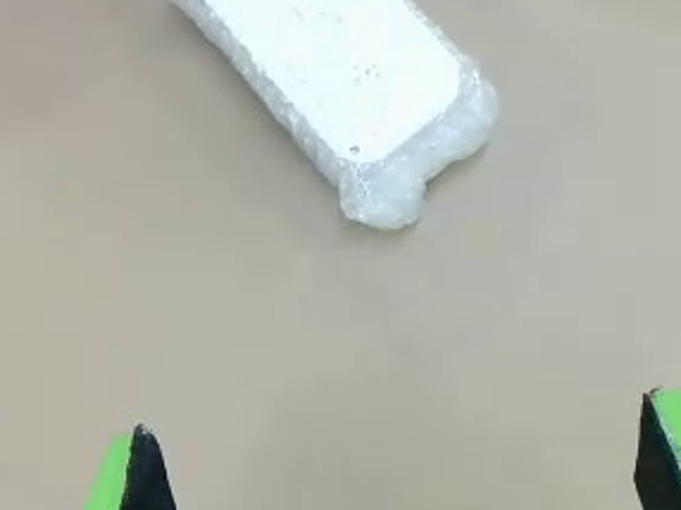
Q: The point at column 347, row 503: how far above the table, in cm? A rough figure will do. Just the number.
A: 0
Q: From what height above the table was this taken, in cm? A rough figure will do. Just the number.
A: 42
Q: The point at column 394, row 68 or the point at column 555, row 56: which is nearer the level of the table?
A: point at column 555, row 56
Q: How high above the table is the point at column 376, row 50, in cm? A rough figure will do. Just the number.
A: 5
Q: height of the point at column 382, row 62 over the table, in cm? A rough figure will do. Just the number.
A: 5
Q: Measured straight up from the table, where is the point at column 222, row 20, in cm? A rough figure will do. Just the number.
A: 5
